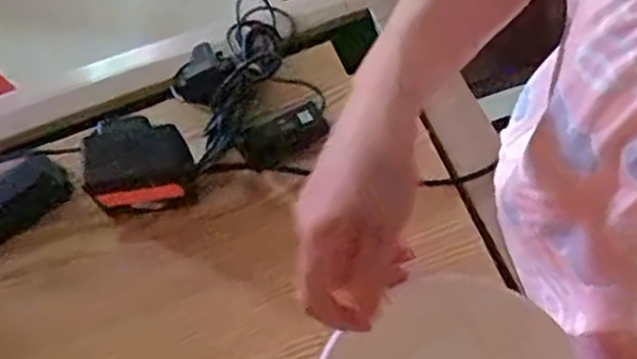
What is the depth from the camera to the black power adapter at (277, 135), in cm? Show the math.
Opposite edges: (240, 154), (327, 119)
Real span across the view ≈ 7.9 cm
Apparent span = √((327 - 240)² + (154 - 119)²) = 94 px
Focal length ≈ 730 px
Distance from the camera = focal length × real span / apparent span = 730 × 7.9 / 94 = 61.4 cm
